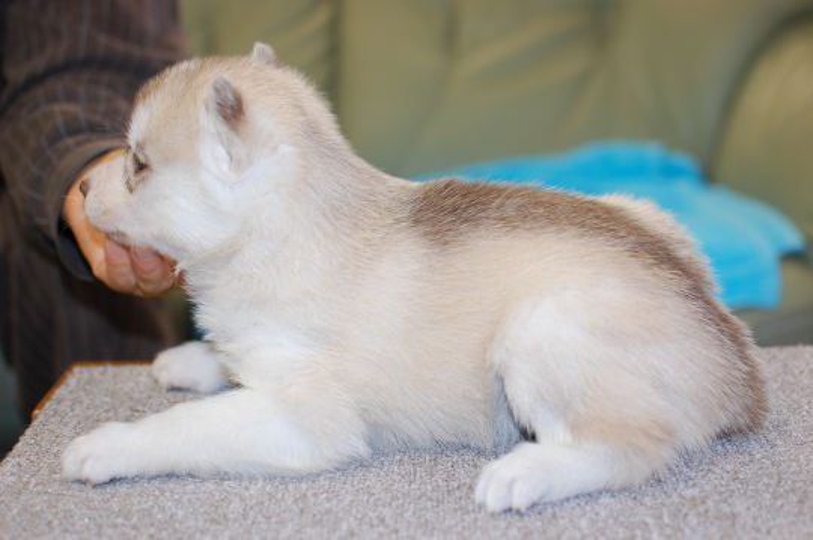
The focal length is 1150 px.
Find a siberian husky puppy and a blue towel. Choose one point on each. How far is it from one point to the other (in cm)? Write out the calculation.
Siberian husky puppy: pixel (401, 309), depth: about 56.7 cm
Blue towel: pixel (676, 193), depth: about 106.1 cm
Offset in the image plane: about 26.7 cm
Depth offset = 106.1 - 56.7 = 49.4 cm
Distance = sqrt(offset in the image plane^2 + depth offset^2) = sqrt(26.7^2 + 49.4^2) = 56.2 cm
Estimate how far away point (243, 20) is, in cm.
113.0
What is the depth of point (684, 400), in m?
0.541
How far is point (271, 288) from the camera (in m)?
0.571
